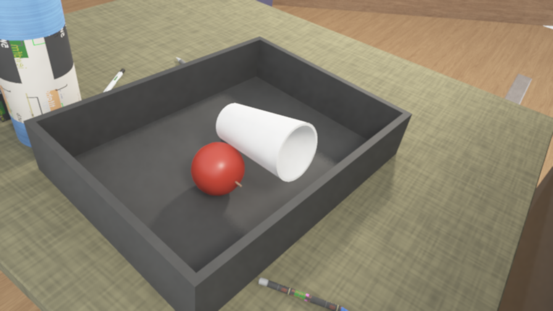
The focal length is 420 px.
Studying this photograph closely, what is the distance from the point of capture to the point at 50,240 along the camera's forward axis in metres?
0.452

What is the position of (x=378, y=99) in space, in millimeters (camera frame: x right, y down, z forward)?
(151, -83, 618)

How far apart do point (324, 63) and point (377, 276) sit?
49.5cm

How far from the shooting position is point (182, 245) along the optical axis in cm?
46.4

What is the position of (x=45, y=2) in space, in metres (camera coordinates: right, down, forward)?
(-0.253, -0.167, 0.457)

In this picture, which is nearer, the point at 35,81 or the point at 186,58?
the point at 35,81

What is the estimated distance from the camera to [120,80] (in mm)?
706

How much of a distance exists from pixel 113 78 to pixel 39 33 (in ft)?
0.790

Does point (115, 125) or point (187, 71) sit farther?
point (187, 71)

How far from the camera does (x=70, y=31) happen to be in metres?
0.815

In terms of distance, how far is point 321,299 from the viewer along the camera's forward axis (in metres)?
0.430

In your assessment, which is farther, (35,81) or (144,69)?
(144,69)

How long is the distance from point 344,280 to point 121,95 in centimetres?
36.8

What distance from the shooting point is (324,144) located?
63.7 centimetres

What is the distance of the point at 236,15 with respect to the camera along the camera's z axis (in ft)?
3.208

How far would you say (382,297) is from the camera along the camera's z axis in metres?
0.449

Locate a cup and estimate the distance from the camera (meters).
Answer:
[269, 139], 0.452 meters

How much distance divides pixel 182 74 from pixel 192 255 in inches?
11.31
